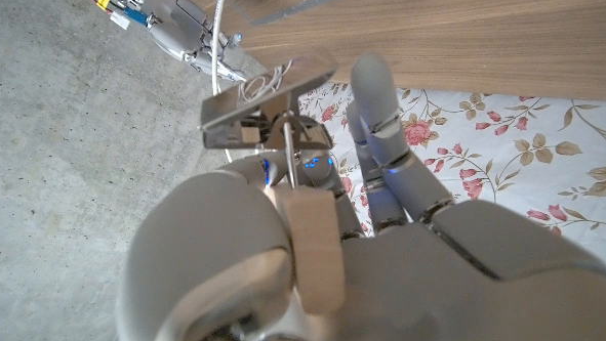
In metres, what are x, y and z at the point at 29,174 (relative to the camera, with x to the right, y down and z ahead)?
(-0.744, 0.011, 0.607)

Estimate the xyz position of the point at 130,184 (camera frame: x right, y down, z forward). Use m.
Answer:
(-0.578, 0.045, 0.754)

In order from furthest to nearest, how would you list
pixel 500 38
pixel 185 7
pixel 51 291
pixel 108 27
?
pixel 51 291 → pixel 108 27 → pixel 185 7 → pixel 500 38

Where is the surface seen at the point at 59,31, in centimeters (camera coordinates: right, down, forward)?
(-61.3, -32.2, 57.8)

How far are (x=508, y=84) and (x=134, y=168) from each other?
974 mm

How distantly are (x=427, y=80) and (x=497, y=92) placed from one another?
0.12 metres

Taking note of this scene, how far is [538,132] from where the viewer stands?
0.37m

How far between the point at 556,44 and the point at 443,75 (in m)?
0.16

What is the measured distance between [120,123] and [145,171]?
0.16 m

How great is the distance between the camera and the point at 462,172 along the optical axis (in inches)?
16.71

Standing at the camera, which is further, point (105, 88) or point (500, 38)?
point (105, 88)

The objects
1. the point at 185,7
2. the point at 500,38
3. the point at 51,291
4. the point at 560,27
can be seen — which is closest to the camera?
the point at 560,27

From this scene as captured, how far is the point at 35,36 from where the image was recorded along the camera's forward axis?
556 millimetres

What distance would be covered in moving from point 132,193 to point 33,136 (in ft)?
0.87

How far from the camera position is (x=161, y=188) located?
81.4cm

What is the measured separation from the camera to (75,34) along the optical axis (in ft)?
1.95

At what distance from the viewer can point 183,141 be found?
0.82 metres

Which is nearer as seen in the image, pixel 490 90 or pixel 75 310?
pixel 490 90

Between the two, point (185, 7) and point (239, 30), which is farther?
point (239, 30)

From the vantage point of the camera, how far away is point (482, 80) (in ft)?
1.34

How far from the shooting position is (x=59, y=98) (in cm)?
60.7

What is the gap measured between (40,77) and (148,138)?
0.26 meters

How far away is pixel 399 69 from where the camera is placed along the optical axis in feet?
1.63
